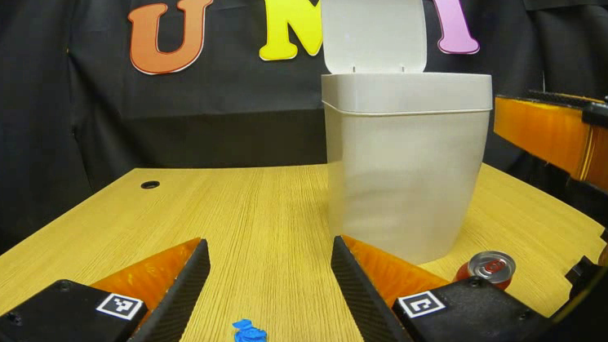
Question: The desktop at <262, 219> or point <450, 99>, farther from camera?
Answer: Probably the desktop at <262, 219>.

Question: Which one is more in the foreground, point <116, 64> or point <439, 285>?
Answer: Point <439, 285>, it seems.

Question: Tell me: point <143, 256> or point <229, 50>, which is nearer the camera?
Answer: Closer: point <143, 256>

